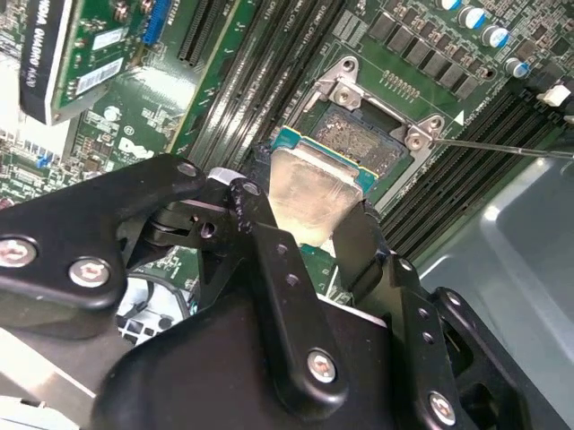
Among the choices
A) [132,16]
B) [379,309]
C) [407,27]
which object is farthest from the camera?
[407,27]

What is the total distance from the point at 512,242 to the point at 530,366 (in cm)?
6.6

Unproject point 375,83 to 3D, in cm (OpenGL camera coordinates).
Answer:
(4.4, 6.4, -17.5)

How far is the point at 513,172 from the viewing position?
0.20m

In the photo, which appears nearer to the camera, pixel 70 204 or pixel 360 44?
pixel 70 204

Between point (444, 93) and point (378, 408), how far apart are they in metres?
0.16

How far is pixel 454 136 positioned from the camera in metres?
0.19

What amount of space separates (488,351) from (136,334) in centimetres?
26.6

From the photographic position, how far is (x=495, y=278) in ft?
0.62

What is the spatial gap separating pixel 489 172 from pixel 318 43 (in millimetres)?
119

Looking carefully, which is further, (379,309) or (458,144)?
(458,144)

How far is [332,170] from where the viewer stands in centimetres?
14.3

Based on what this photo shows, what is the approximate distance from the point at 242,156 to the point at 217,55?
2.51 inches

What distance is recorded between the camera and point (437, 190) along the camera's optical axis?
20.3 cm

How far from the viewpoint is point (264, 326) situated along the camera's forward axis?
0.229ft

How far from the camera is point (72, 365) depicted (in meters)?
0.06

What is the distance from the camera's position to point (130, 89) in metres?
0.18

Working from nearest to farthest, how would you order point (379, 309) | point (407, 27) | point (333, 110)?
1. point (379, 309)
2. point (407, 27)
3. point (333, 110)

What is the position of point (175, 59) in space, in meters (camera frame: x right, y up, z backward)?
(-0.053, 0.075, -0.171)

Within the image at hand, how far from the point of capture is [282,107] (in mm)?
181

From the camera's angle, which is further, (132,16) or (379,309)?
(132,16)

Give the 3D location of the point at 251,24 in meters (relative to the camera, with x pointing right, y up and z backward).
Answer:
(-0.015, 0.085, -0.160)

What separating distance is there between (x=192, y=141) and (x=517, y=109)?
0.546ft
